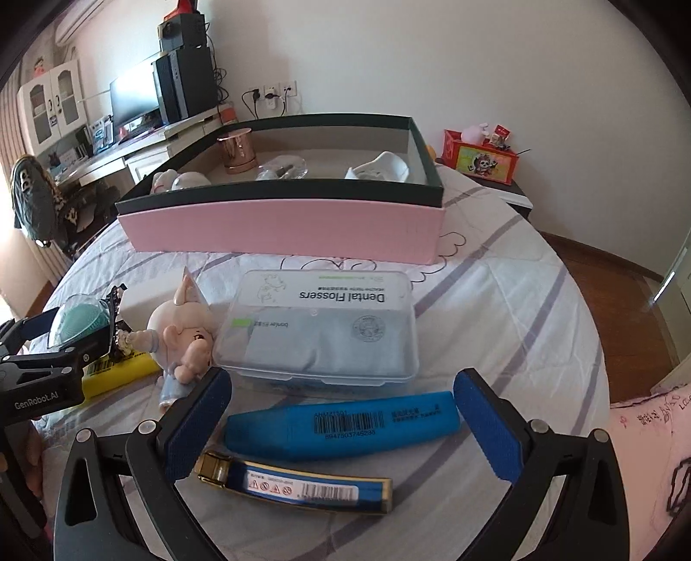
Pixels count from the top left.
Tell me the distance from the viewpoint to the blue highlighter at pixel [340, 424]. about 0.10 meters
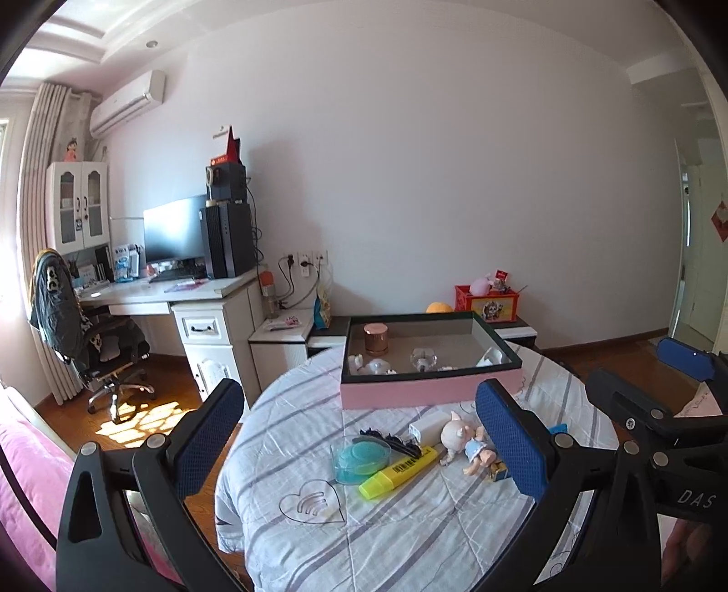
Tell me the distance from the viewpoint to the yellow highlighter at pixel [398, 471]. about 0.26 meters
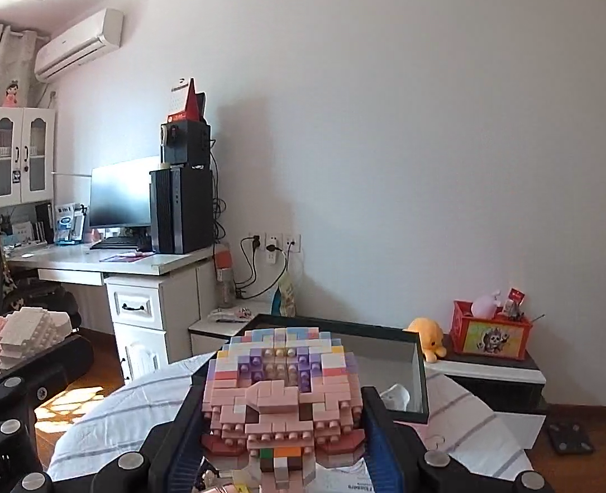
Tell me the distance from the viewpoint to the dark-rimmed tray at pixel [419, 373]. about 0.43 meters
